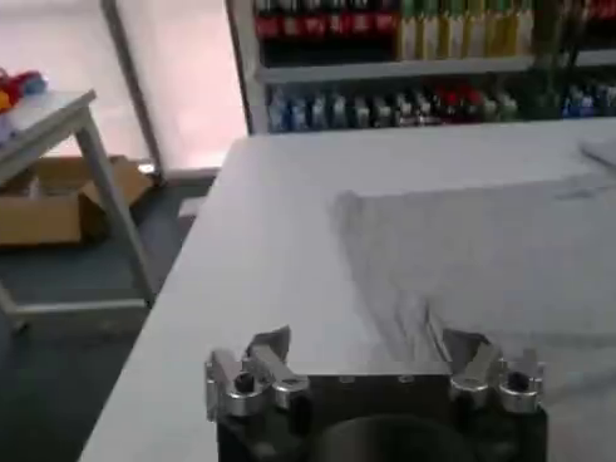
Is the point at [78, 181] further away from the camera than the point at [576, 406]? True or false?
True.
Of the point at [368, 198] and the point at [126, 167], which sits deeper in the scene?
The point at [126, 167].
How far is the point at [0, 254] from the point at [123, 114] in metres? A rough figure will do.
0.8 meters.
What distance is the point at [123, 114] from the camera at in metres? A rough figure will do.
2.1 meters.
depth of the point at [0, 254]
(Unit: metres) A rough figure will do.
1.9 meters.
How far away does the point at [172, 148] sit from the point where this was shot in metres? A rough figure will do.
2.2 meters.
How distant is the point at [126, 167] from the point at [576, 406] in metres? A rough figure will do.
2.1 meters.
